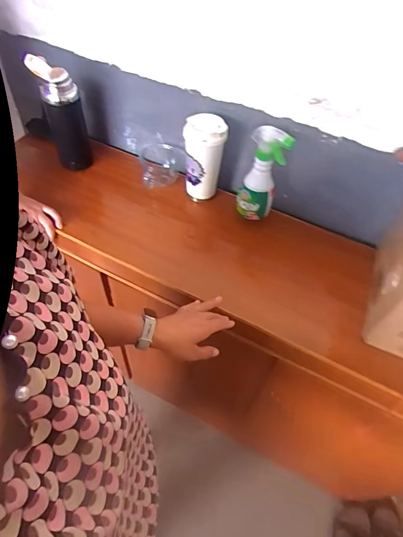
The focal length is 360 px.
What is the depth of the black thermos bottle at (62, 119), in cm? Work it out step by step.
Edge pixels: (40, 56), (82, 170)
True size ≈ 27.7 cm
Size in the image = √((82 − 40)² + (170 − 56)²) = 121 px
Depth = focal length × true size / size in the image = 360 × 27.7 / 121 = 82.4 cm
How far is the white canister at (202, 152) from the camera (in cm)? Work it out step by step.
Edge pixels: (204, 113), (204, 200)
True size ≈ 19.5 cm
Size in the image = 200 − 113 = 87 px
Depth = focal length × true size / size in the image = 360 × 19.5 / 87 = 80.7 cm
